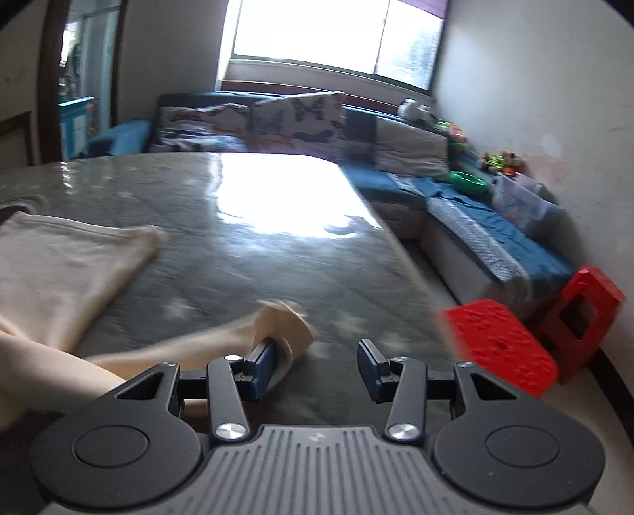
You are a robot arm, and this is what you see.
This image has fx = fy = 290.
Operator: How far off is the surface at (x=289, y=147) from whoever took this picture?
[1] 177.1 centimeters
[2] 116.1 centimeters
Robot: 1
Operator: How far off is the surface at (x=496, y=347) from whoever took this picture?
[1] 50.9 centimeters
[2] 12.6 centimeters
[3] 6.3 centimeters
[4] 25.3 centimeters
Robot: 1
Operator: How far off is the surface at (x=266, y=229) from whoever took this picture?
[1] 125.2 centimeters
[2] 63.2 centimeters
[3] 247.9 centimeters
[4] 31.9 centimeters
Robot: 4
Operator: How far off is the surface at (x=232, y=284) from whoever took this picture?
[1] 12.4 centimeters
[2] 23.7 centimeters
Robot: 2
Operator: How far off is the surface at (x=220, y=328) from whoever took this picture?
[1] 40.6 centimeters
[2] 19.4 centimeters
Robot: 2
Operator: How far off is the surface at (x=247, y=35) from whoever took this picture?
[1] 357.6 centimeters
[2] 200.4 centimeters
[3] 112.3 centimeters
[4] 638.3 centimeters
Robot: 2
